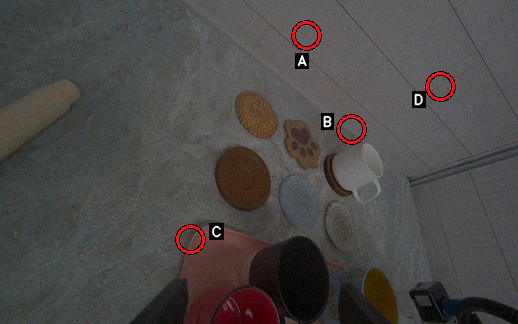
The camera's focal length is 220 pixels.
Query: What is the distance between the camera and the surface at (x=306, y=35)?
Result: 51.5 centimetres
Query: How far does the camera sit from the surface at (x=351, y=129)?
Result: 72.9 centimetres
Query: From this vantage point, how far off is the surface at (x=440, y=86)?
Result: 55.7 centimetres
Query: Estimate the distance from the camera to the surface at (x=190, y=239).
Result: 29.8 centimetres
